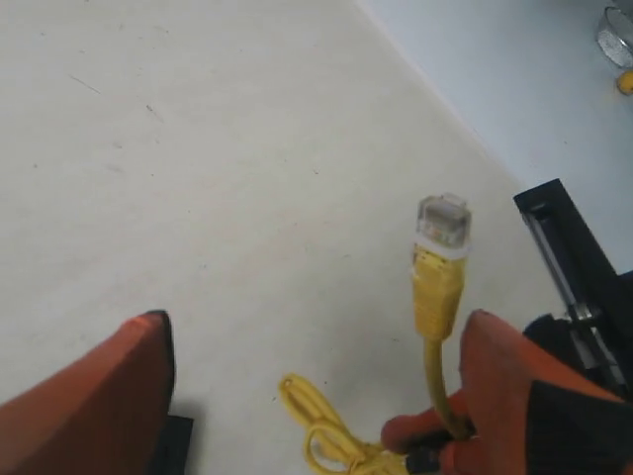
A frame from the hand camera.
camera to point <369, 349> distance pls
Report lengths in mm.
It's roughly 458 millimeters from the lens.
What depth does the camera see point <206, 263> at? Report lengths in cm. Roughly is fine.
Around 42 centimeters.
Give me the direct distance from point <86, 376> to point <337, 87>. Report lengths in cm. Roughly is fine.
Best guess: 61 centimeters.
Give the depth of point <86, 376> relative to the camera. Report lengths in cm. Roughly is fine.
Approximately 8 centimeters.
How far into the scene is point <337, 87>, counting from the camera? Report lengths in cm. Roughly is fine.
Point <337, 87> sits about 66 centimeters away.
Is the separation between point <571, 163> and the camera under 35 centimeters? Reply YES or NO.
NO
